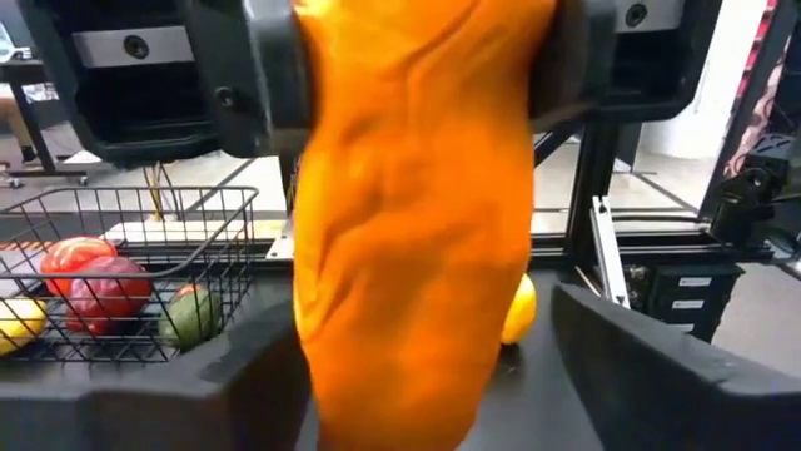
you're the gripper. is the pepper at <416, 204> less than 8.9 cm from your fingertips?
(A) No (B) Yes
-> (B)
